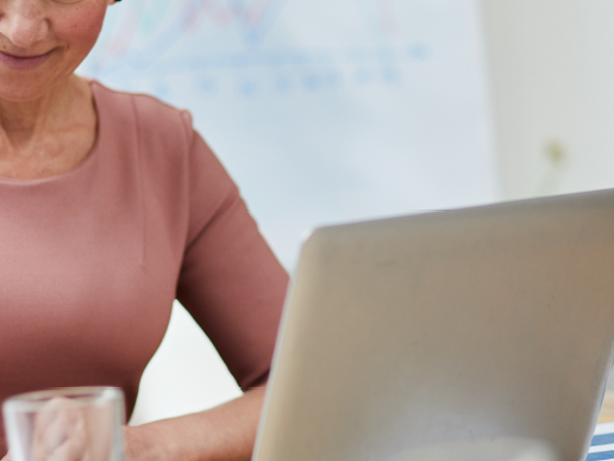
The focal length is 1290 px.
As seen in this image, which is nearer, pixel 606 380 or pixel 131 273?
pixel 606 380

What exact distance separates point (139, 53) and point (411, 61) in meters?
0.58

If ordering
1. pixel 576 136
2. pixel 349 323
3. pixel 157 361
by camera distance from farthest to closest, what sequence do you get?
pixel 576 136
pixel 157 361
pixel 349 323

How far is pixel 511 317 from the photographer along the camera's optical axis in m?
0.88

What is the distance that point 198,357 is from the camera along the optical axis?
91.0 inches

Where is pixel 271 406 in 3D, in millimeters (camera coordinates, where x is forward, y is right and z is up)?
(796, -21, -109)

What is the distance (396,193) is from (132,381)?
3.93 ft

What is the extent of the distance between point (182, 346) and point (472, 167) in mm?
739

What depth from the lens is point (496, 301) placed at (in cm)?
86

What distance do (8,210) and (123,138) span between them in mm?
174

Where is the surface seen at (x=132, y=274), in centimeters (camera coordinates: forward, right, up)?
(139, -19, -5)

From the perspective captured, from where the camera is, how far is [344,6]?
2508 millimetres

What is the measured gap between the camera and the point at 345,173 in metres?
2.49

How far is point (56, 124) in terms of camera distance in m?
1.46

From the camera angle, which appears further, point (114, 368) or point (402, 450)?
point (114, 368)

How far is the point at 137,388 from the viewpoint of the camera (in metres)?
1.44

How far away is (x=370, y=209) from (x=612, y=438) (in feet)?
4.63

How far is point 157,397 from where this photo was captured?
2.30 metres

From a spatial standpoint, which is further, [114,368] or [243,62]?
[243,62]

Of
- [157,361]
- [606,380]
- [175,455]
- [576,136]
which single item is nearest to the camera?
[606,380]

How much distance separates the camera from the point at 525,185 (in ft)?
9.27

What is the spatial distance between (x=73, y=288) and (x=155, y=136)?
238mm

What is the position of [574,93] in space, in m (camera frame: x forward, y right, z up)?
(2.72, 0.57, 0.29)
